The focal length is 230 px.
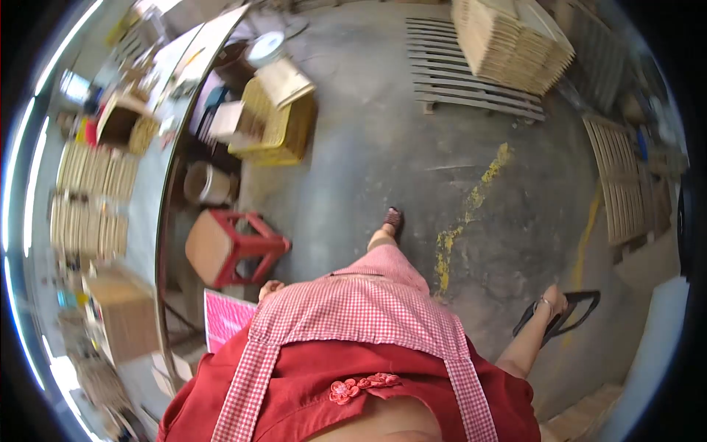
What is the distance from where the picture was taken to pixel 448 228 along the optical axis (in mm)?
1225

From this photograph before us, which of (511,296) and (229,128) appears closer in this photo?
(229,128)

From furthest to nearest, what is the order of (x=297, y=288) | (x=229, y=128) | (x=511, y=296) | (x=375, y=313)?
1. (x=511, y=296)
2. (x=229, y=128)
3. (x=297, y=288)
4. (x=375, y=313)

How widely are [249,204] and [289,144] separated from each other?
480 mm

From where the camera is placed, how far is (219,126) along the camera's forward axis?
94.8 cm

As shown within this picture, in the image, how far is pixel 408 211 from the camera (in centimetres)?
126.2

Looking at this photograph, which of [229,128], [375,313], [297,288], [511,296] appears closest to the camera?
[375,313]

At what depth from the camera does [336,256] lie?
4.457ft

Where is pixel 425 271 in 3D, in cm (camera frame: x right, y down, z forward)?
(43.1, 26.5, 122.4)

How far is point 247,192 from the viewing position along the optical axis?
55.82 inches

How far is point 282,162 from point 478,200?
1.226m

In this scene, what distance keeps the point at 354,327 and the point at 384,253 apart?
47.7 centimetres

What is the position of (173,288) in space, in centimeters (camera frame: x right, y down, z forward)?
(-122.8, 44.9, 118.6)

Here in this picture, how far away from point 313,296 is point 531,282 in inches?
59.95

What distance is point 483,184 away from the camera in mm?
1203

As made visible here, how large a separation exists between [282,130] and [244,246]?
2.131ft

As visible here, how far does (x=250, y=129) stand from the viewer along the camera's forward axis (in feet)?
3.473

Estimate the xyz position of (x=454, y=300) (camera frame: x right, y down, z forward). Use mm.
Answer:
(613, 441, 1177)

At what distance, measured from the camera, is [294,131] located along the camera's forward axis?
132.7 cm

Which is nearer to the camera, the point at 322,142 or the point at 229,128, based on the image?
the point at 229,128

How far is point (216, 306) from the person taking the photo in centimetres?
96.9

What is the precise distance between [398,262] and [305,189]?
36.20 inches
